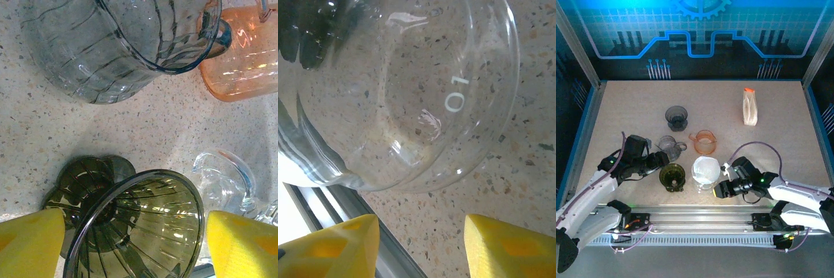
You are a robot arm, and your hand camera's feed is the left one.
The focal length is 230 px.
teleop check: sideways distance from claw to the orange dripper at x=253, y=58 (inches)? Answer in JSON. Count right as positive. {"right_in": 4.3}
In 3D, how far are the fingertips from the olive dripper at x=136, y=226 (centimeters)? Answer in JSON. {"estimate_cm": 11.0}
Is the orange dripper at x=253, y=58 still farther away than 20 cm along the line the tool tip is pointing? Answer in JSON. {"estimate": false}
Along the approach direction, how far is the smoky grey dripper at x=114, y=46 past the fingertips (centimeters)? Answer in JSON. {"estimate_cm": 4.4}
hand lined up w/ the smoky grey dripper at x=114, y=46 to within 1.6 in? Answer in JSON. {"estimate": false}
